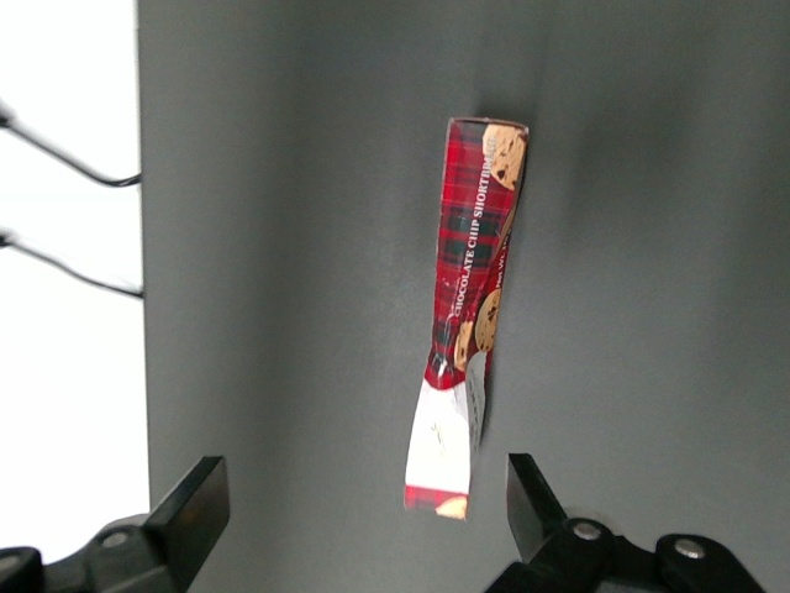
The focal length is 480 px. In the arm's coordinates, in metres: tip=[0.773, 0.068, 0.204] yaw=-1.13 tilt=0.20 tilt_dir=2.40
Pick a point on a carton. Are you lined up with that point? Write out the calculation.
Carton: pixel (475, 297)
Where the gripper would land: (429, 311)
Error right in the image ≈ 0.035 m
Error up in the image ≈ 0.031 m
Image right, in the arm's axes = (cos(yaw), sin(yaw)) = (cos(-1.13), sin(-1.13)) = (0.427, -0.904)
Image up, in the arm's axes = (-sin(yaw), cos(yaw)) = (0.904, 0.427)
Move = error right * image right + error up * image up = 0.035 * (0.427, -0.904) + 0.031 * (0.904, 0.427) = (0.043, -0.018) m
New position = tip + move = (0.773, 0.068) + (0.043, -0.018) = (0.816, 0.050) m
Length of the move = sqrt(0.043^2 + (-0.018)^2) = 0.047 m
Lined up (within 0.02 m)? 0.047 >= 0.02, so no
